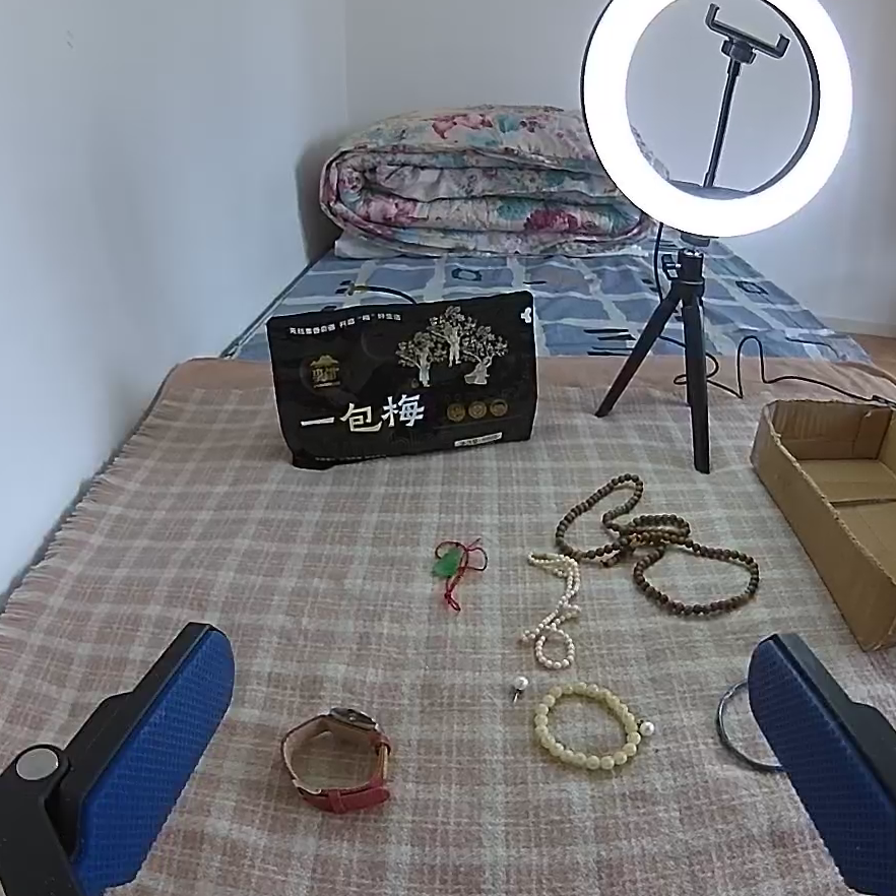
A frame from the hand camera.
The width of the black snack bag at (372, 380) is 13.9 centimeters.
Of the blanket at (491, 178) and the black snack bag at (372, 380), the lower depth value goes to the black snack bag.
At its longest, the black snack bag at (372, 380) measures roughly 23.5 centimeters.
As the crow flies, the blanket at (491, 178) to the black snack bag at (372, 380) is 86.8 centimeters.
